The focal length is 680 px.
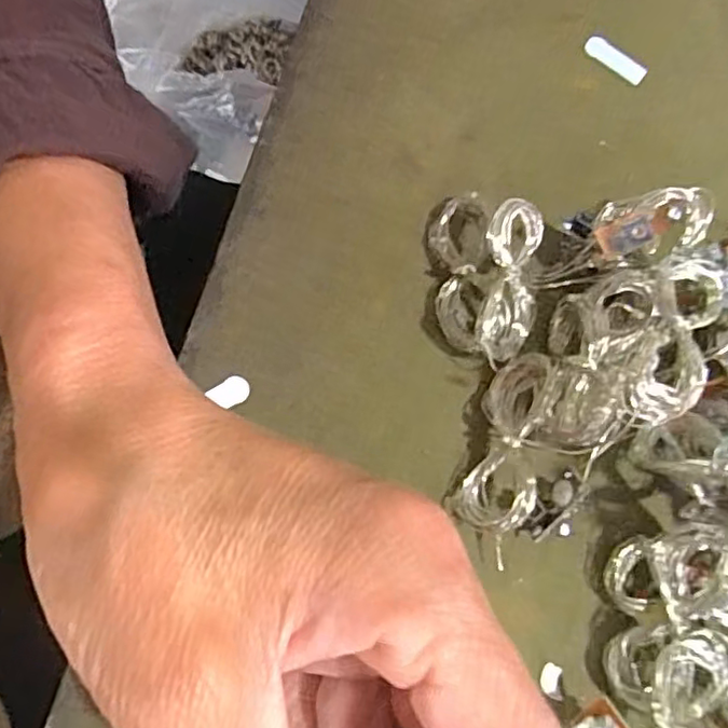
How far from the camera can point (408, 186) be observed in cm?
22.0

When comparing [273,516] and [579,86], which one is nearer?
[273,516]

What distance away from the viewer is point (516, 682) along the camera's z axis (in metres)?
0.121

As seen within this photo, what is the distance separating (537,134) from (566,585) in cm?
14.5

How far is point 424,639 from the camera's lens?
0.387 feet

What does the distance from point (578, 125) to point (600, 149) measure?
0.011 m

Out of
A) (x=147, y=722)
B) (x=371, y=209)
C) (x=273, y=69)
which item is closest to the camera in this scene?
(x=147, y=722)

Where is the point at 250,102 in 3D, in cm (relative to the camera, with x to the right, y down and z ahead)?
(-11.4, -26.3, 68.6)

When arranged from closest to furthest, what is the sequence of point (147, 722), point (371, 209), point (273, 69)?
point (147, 722) < point (371, 209) < point (273, 69)

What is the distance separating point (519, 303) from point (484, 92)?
0.262ft

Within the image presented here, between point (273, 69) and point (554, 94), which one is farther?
point (273, 69)

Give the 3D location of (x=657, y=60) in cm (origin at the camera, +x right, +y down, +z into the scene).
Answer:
(10.1, -10.5, 23.5)

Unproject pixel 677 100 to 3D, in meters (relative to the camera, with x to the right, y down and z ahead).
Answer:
(0.108, -0.090, 0.233)

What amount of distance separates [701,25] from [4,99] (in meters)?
0.227

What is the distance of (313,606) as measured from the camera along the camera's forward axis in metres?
0.126

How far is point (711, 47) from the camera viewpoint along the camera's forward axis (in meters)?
0.237

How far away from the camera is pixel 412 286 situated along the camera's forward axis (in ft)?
0.696

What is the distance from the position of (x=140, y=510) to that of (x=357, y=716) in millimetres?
69

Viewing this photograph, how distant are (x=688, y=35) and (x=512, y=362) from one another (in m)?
0.140

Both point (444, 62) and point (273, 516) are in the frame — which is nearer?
point (273, 516)

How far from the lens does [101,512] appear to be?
122mm

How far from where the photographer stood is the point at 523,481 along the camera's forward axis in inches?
7.30

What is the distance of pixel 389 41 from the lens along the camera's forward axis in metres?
0.234
